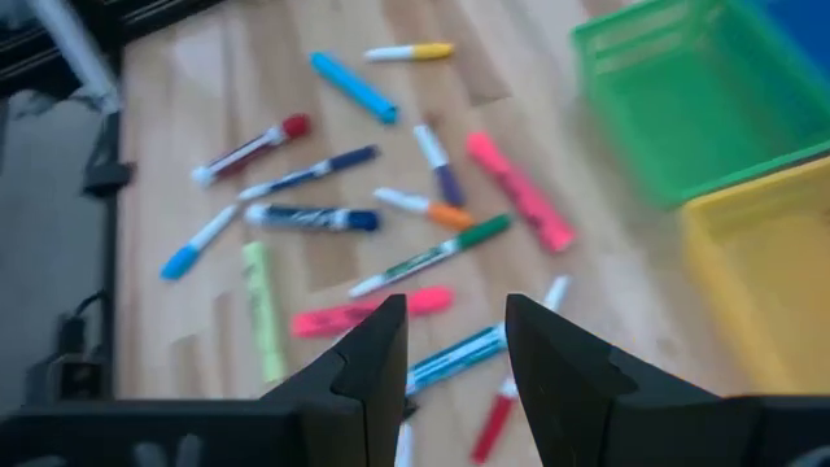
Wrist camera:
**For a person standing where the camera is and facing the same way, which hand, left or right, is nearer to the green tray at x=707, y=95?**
right

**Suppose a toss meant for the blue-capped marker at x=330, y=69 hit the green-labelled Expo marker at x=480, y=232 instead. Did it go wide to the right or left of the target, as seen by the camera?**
right

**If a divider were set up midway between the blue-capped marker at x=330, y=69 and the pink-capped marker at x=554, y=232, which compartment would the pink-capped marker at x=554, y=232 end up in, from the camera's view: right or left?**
right

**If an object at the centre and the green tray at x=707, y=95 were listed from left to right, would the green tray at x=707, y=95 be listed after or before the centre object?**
after

